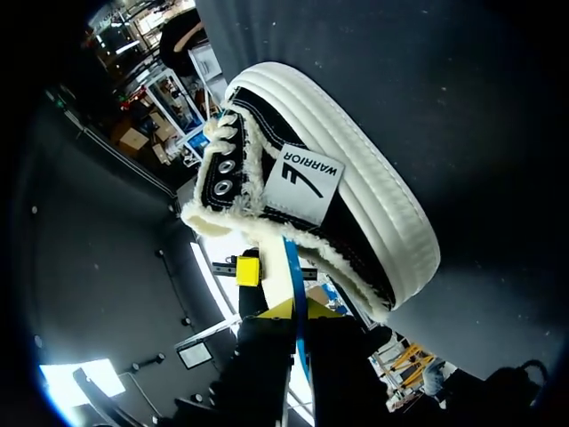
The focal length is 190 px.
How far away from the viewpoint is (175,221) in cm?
332.4

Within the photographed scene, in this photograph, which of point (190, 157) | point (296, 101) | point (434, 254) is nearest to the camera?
point (434, 254)

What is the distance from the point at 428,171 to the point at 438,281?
75 millimetres

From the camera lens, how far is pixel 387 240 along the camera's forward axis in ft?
0.249

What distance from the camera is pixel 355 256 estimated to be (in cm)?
8.0

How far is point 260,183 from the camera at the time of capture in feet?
0.314

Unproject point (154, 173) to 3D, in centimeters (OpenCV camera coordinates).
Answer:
(-268.4, -100.8, 267.1)

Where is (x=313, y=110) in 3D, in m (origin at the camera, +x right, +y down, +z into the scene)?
(0.010, -0.066, 0.091)

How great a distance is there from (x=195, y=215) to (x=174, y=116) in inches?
101.42

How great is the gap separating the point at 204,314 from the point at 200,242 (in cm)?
143.8

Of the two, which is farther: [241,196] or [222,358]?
[222,358]

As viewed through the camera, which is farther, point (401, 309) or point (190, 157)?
point (190, 157)

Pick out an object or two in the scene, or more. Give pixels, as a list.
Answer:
- insole (275, 267)

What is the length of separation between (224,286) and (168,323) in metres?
1.326

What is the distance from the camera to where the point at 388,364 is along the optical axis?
2.328 m

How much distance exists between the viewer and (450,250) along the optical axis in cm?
7.3

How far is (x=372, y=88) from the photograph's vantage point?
6.3 centimetres

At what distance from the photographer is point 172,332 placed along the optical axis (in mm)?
2227
